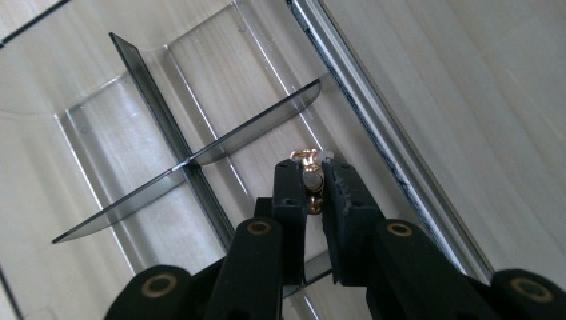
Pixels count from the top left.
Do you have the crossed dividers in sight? yes
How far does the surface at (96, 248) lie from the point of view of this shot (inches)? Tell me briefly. Somewhere near 5.3 in.
